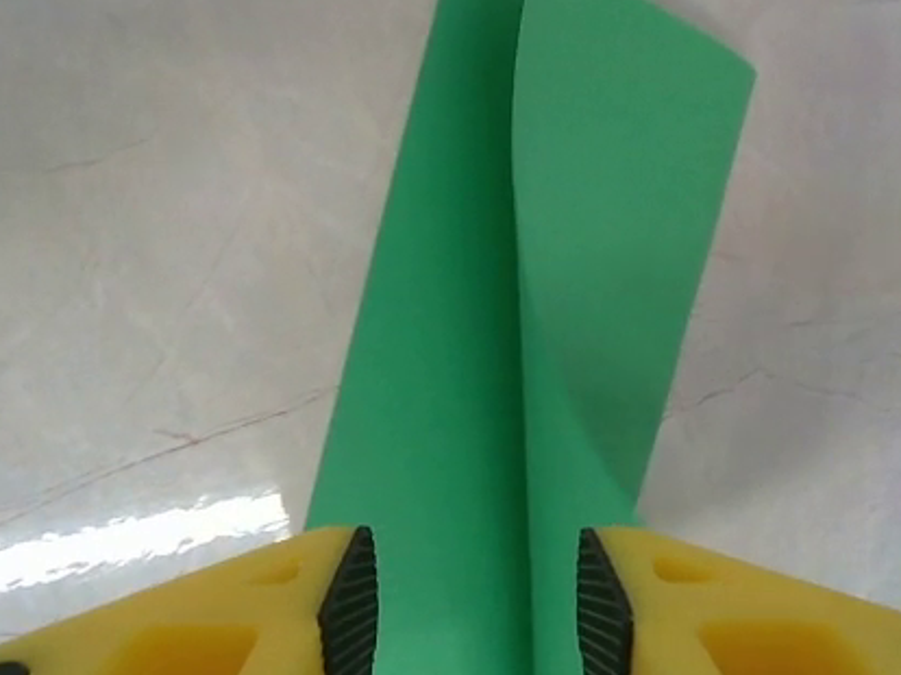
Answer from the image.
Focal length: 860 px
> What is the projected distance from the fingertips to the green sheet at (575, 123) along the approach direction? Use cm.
11.7 cm along the approach axis.
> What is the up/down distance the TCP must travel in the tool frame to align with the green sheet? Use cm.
The green sheet is 1.3 cm up.
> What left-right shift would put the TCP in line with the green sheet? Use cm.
Approximately 2.3 cm to the right.
